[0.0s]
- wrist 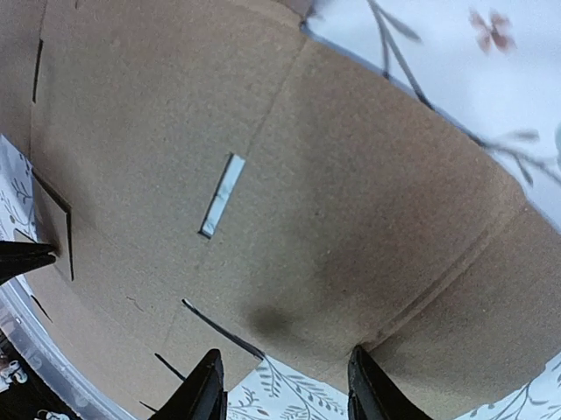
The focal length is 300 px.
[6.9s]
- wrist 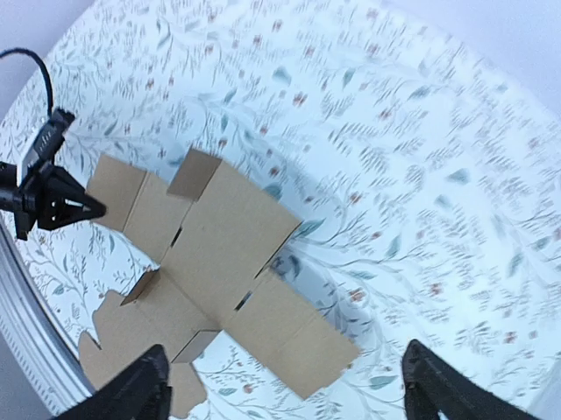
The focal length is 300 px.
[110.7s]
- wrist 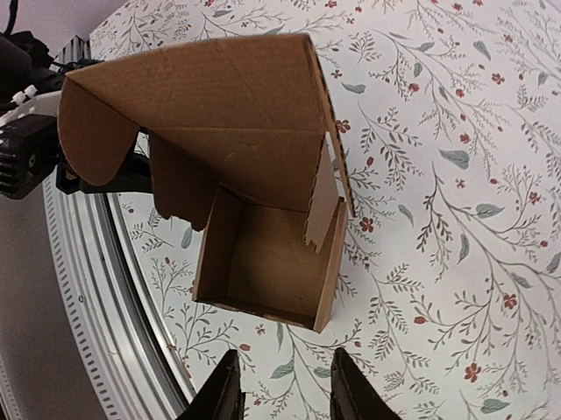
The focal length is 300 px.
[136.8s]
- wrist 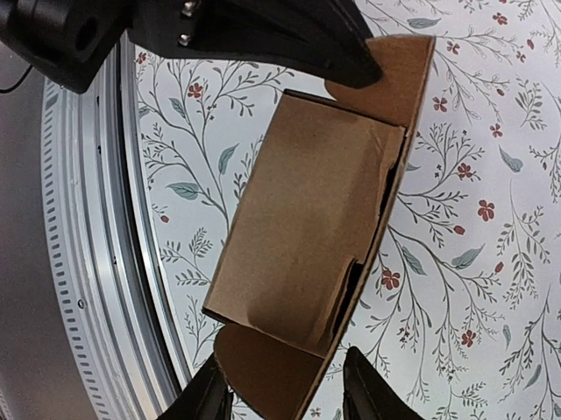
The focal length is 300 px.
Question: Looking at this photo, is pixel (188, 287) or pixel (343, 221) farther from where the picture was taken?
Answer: pixel (188, 287)

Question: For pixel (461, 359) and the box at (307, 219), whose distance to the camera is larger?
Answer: pixel (461, 359)

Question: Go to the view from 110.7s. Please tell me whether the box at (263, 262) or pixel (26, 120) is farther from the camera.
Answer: box at (263, 262)

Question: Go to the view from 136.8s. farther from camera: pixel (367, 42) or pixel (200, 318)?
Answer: pixel (200, 318)

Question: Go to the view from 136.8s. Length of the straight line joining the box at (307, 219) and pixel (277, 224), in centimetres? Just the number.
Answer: 1.3

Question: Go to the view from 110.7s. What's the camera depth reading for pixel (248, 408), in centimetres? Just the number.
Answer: 25.7

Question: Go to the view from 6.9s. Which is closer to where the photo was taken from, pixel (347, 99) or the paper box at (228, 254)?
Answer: paper box at (228, 254)

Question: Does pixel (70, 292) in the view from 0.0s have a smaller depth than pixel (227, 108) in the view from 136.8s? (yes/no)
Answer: yes

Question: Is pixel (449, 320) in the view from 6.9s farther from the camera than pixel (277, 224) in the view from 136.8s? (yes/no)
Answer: yes

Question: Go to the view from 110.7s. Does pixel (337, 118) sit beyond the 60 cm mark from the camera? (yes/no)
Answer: no

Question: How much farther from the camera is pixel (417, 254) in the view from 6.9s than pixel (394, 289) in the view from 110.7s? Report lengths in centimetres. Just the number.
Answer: 5.3

